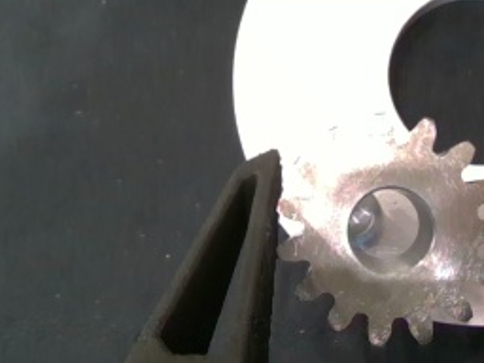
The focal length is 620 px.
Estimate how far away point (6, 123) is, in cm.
18.4
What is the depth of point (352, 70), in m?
0.179
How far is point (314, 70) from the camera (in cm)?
17.9
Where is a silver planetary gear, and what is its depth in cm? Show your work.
Location: (379, 201)
Endpoints: (287, 260), (483, 218)
Size in pixels = √((483 - 287)² + (260 - 218)²) = 200 px
Physical size ≈ 3.6 cm
Depth = focal length × physical size / size in pixels = 620 × 3.6 / 200 = 11.2 cm
